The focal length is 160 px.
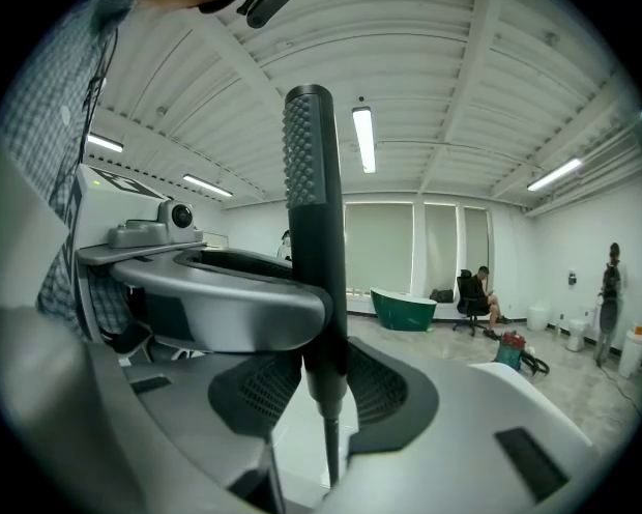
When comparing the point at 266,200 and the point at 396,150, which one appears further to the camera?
the point at 266,200

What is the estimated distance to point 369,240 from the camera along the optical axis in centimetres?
385.3

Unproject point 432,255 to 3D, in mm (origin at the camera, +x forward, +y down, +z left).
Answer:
(3316, -47, -2691)

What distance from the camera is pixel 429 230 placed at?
3.354 m

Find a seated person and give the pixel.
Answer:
(475, 294)

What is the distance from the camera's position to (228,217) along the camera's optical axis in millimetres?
5270

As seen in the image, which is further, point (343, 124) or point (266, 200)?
point (266, 200)

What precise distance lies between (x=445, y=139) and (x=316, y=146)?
110.13 inches

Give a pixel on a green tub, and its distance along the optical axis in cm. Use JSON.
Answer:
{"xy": [408, 306], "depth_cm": 266.7}

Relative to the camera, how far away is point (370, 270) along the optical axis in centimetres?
383.1

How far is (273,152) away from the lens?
261.2 centimetres

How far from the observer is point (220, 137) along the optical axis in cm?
203.8

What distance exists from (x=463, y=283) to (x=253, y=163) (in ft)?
16.895

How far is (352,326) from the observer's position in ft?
9.793

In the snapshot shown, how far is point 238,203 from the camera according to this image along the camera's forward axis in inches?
191.60

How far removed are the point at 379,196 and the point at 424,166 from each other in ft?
4.357

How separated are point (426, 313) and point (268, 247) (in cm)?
437.8

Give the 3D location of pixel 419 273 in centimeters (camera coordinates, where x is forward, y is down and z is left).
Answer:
(339.8, 38.1, -238.9)

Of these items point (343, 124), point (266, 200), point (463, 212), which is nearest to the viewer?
point (343, 124)
